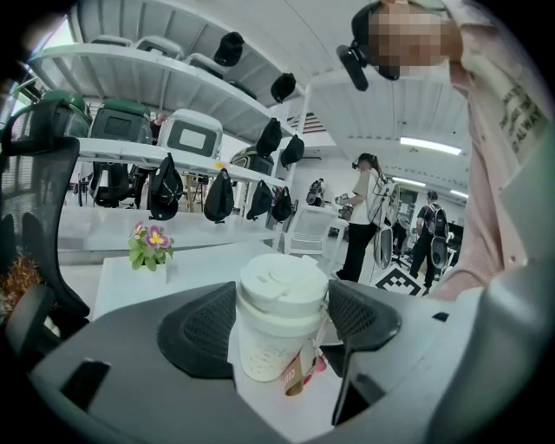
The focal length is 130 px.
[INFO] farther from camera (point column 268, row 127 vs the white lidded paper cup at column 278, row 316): Point column 268, row 127.
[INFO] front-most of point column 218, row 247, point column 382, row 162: Point column 218, row 247.
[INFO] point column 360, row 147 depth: 3.065 metres.
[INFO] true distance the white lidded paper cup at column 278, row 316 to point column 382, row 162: 5.115 metres.
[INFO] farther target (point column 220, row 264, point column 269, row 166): Point column 269, row 166.
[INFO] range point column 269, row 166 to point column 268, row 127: 0.412 metres.
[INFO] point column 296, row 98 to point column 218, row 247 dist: 1.361 metres.
